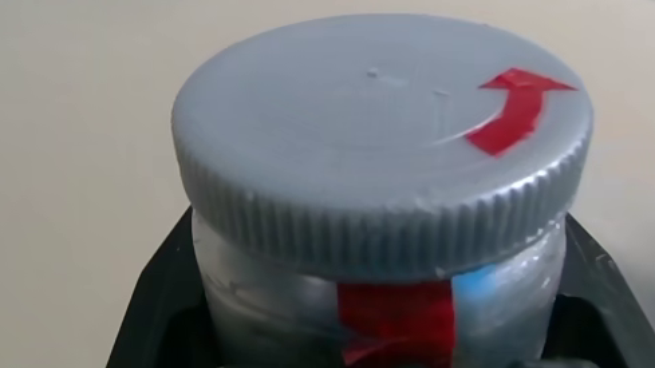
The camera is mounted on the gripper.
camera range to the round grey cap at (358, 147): 0.067 metres.
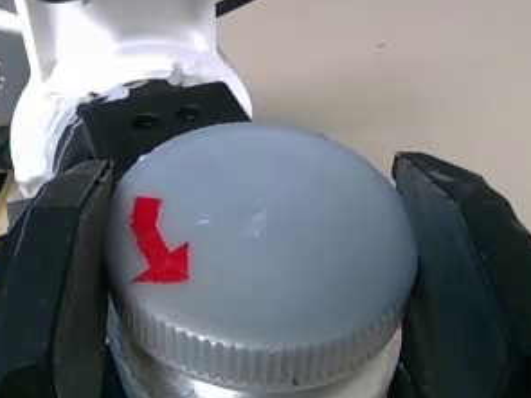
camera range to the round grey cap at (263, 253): 0.108 metres.
